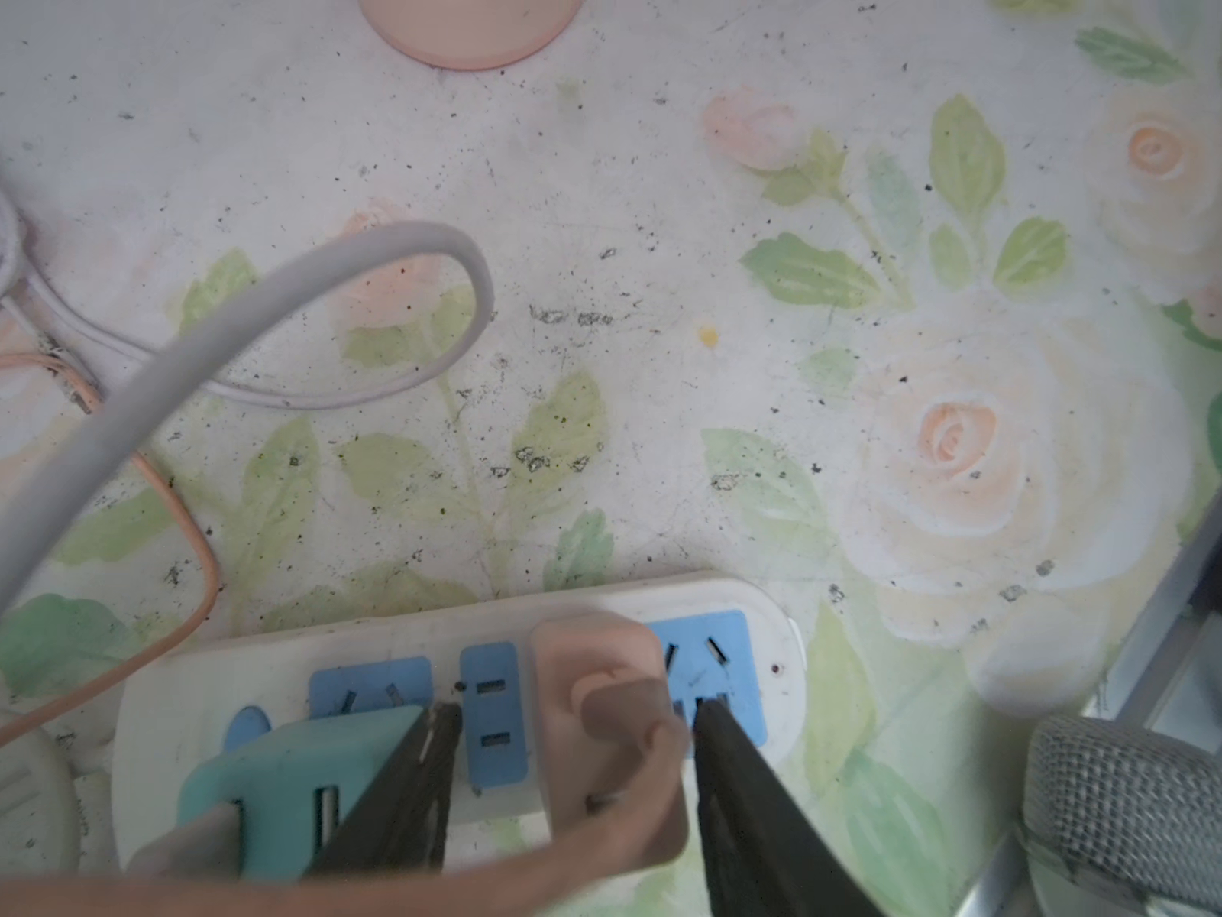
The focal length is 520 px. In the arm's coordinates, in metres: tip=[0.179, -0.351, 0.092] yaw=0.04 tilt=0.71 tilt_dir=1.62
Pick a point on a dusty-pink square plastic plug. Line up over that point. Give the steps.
Dusty-pink square plastic plug: pixel (591, 659)
Going straight down, the gripper lands at: (571, 739)
Offset right in the picture ≈ 0.003 m
Offset up in the picture ≈ 0.012 m
Picture right, in the arm's axes = (cos(yaw), sin(yaw)) = (cos(0.04), sin(0.04)) = (0.999, 0.040)
Picture up, in the arm's axes = (-sin(yaw), cos(yaw)) = (-0.040, 0.999)
Move = offset right · picture right + offset up · picture up = 0.003 · (0.999, 0.040) + 0.012 · (-0.040, 0.999) = (0.003, 0.012) m
New position = tip + move = (0.179, -0.351) + (0.003, 0.012) = (0.182, -0.339) m
Distance to move = √(0.003² + 0.012²) = 0.012 m
Lined up already (within 0.02 m)? 0.012 < 0.02, so yes
